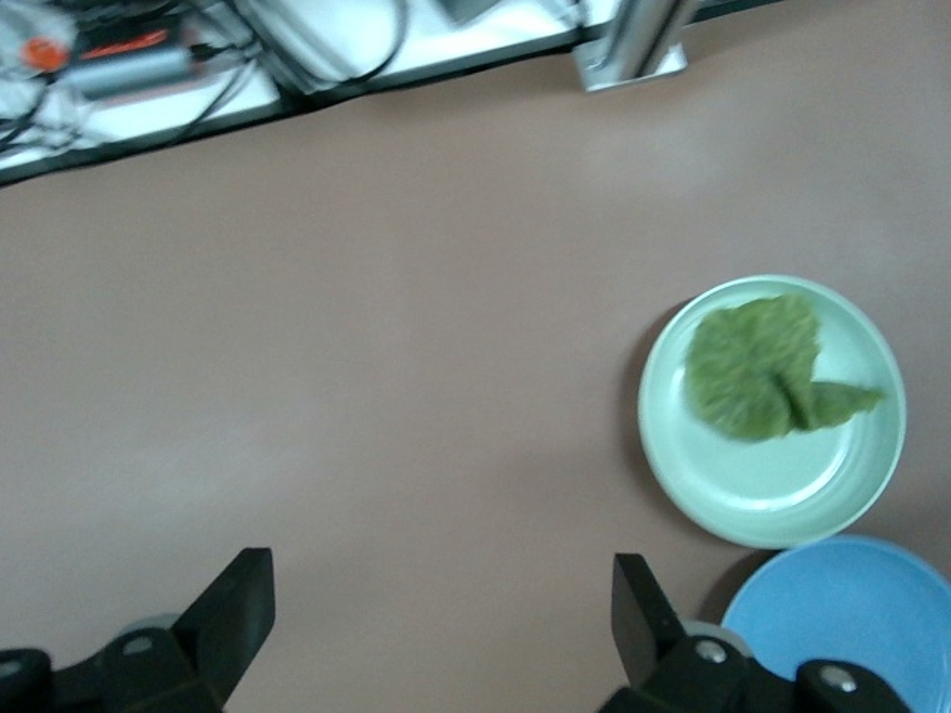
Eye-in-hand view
Which way should the mint plate @ (832, 490) slide to reach the farther side edge of the photo, right or left?
left
Which way should the mint plate @ (832, 490) slide to reach the nearer side edge of the photo, left or right?
right
